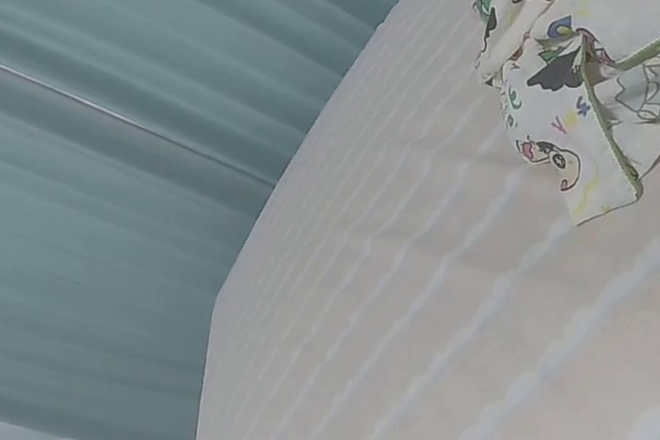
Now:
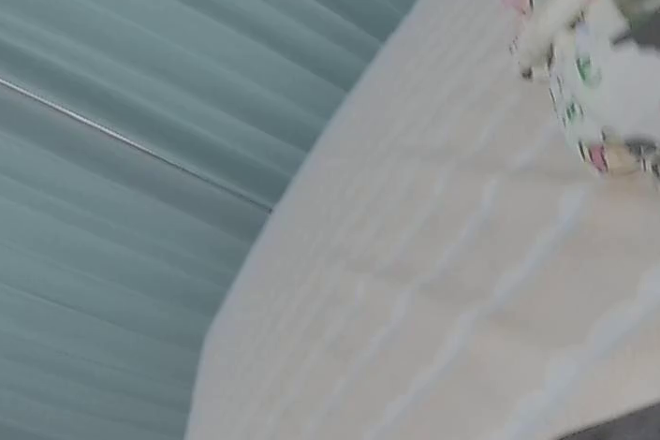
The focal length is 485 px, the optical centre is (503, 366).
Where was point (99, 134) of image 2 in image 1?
[107, 119]
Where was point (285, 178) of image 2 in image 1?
[284, 155]
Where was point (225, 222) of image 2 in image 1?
[227, 197]
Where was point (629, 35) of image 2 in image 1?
[538, 76]
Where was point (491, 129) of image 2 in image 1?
[463, 124]
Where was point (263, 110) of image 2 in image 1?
[261, 92]
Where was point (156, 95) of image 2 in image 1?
[160, 81]
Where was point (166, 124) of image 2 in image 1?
[170, 108]
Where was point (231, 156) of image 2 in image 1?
[232, 136]
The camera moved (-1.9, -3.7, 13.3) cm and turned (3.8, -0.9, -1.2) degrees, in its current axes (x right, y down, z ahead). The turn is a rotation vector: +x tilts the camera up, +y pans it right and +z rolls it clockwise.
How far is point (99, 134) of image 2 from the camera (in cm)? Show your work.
Match in image 1: (107, 119)
Lens distortion: too large to triangulate
Estimated depth ≈ 104.7 cm
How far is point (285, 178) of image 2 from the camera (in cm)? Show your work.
Match in image 1: (284, 155)
Lens distortion: too large to triangulate
Estimated depth ≈ 134.8 cm
